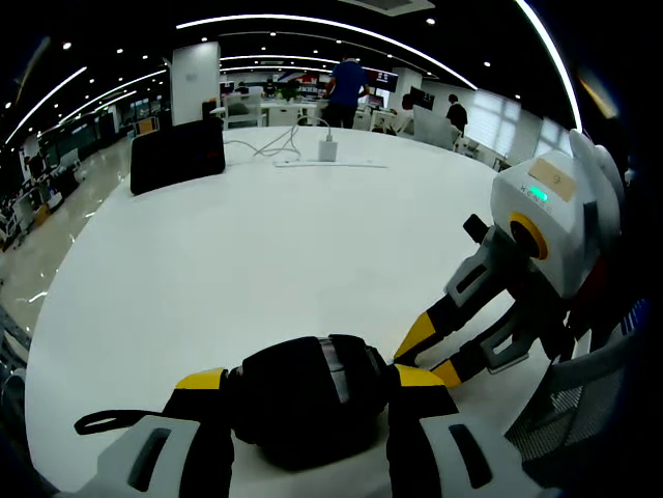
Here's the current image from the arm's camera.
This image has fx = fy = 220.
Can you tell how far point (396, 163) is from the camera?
60.6 cm
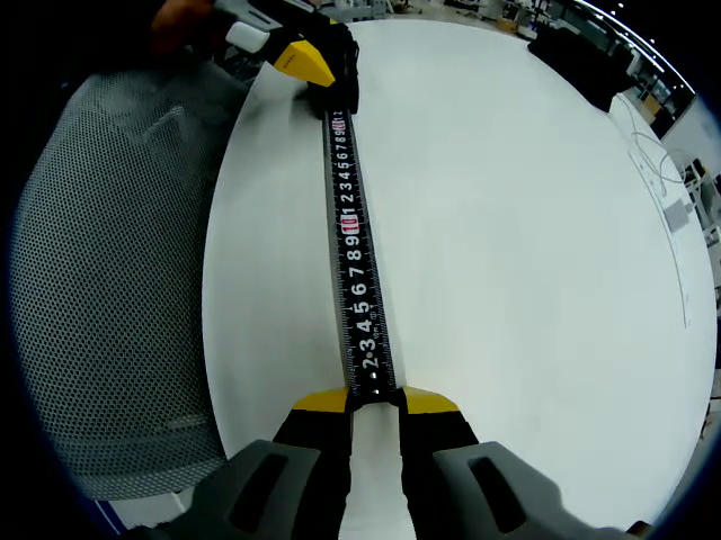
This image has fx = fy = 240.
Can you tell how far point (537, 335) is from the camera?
12.4 cm
